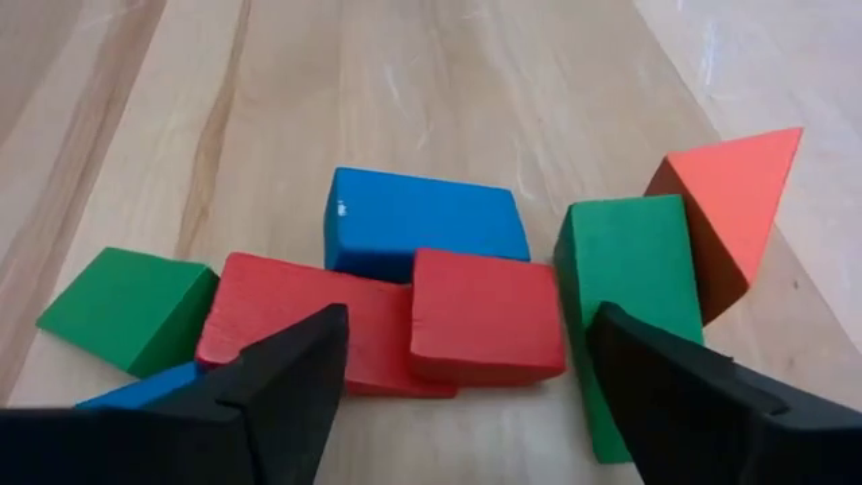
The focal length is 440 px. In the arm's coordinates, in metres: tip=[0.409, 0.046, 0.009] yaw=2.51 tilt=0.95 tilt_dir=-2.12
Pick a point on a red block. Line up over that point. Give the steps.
Red block: at (485, 317)
Going straight down, the gripper lands at: (474, 319)
Error right in the image ≈ 0.003 m
Error up in the image ≈ -0.002 m
Image right, in the arm's axes = (cos(yaw), sin(yaw)) = (cos(2.51), sin(2.51)) = (-0.807, 0.590)
Image up, in the arm's axes = (-sin(yaw), cos(yaw)) = (-0.590, -0.807)
Move = error right * image right + error up * image up = 0.003 * (-0.807, 0.590) + (-0.002) * (-0.590, -0.807) = (-0.001, 0.003) m
Goal = tip + move = (0.409, 0.046) + (-0.001, 0.003) = (0.408, 0.049) m
Length of the move = sqrt((-0.001)^2 + 0.003^2) = 0.003 m
Lined up to begin with (within 0.02 m)? 0.003 < 0.02, so yes
